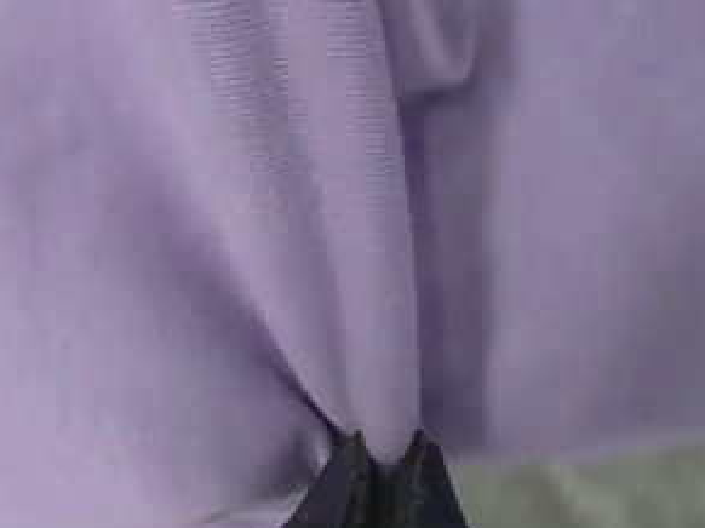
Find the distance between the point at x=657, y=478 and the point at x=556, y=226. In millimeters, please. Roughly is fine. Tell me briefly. About 51 mm apart.
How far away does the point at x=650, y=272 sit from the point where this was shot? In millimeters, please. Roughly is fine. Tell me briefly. Looks like 138 mm.
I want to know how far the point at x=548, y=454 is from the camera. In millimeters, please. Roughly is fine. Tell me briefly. Maybe 152 mm.
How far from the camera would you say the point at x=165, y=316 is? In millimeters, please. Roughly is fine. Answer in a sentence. It's about 142 mm away.
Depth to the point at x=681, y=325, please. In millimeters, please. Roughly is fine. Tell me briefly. Approximately 140 mm.
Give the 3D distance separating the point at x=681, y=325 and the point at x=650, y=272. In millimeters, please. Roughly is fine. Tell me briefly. 10 mm
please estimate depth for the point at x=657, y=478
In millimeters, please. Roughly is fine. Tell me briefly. Looks like 156 mm.
